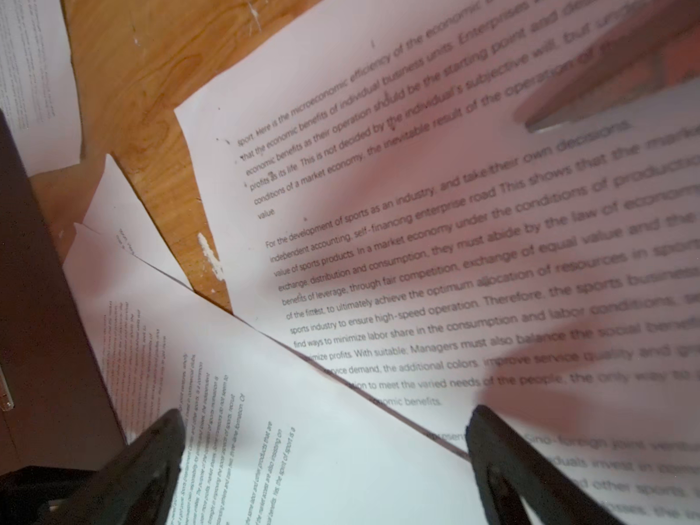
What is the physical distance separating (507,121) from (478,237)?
0.034m

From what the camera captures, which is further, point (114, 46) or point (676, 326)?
point (114, 46)

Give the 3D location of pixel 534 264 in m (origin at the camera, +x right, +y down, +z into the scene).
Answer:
(0.056, 0.001, 0.095)

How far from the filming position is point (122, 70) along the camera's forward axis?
0.501 feet

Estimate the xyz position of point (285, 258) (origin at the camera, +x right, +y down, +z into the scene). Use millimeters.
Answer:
(-30, -2, 131)

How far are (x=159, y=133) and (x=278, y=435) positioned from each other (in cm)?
16.1

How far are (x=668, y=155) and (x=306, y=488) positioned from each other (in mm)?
180

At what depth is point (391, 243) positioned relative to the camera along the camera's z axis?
11.1cm

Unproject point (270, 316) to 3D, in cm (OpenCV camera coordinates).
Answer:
(-3.9, 2.4, 13.9)

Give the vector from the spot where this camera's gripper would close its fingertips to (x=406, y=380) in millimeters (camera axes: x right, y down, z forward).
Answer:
(29, -5, 22)

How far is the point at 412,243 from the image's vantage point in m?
0.108

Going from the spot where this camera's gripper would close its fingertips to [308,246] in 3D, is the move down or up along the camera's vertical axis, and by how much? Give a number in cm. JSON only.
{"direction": "up", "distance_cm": 5.5}

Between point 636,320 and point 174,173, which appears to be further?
point 174,173

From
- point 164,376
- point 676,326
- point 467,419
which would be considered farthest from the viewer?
point 164,376

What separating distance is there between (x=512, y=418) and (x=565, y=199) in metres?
0.069

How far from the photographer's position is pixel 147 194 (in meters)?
0.161

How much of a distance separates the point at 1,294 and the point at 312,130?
1.237 ft

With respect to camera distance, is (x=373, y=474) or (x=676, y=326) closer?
(x=676, y=326)

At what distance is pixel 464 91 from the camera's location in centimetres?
9.4

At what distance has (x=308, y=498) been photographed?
14.8 centimetres

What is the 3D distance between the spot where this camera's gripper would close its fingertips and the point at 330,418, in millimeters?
44

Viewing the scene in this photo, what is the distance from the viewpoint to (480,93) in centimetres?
9.2

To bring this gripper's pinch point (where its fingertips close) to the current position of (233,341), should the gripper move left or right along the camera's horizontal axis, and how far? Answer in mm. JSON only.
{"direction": "left", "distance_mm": 54}

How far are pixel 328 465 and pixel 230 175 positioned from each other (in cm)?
13.6

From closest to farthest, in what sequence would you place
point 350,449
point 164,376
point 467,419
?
point 467,419
point 350,449
point 164,376

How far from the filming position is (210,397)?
167mm

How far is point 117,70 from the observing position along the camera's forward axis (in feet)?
0.506
